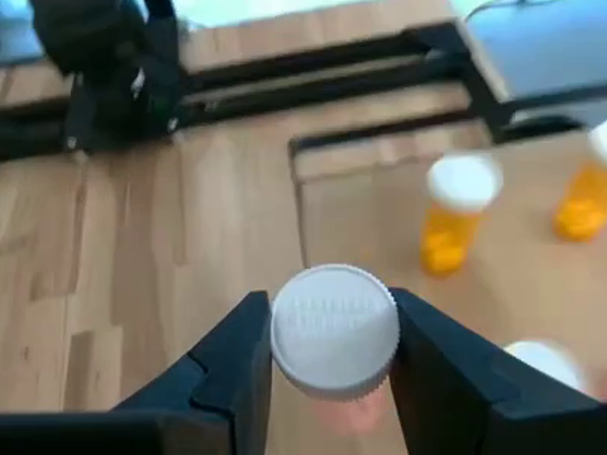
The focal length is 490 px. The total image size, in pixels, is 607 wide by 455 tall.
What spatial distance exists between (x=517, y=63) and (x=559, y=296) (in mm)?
1838

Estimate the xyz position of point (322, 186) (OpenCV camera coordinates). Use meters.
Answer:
(0.010, -0.023, 0.277)

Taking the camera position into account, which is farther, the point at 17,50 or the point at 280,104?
the point at 17,50

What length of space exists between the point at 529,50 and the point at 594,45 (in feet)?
0.77

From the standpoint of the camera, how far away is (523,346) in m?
0.16

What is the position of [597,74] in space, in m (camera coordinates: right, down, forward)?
(1.042, -0.545, 1.763)

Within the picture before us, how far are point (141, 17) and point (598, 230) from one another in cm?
42.4

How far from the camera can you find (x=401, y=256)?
9.71 inches

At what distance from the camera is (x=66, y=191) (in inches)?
19.09

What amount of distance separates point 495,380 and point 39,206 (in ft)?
1.66

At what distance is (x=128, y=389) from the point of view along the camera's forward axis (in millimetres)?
366

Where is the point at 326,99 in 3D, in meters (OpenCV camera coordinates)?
(0.024, -0.138, 0.529)

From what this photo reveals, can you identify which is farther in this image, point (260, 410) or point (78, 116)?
point (78, 116)

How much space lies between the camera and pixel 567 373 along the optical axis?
0.15 metres

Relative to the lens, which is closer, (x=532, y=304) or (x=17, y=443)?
(x=17, y=443)

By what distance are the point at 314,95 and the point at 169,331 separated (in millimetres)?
288

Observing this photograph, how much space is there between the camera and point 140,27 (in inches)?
18.13

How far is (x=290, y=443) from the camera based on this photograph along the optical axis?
1.105 ft

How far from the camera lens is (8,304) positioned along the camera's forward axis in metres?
0.42

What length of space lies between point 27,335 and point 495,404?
0.43m

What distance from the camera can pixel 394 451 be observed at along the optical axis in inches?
12.99

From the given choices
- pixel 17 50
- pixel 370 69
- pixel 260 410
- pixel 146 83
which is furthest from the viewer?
pixel 17 50

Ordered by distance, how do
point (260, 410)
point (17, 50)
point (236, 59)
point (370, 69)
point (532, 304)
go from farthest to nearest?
point (17, 50)
point (236, 59)
point (370, 69)
point (532, 304)
point (260, 410)
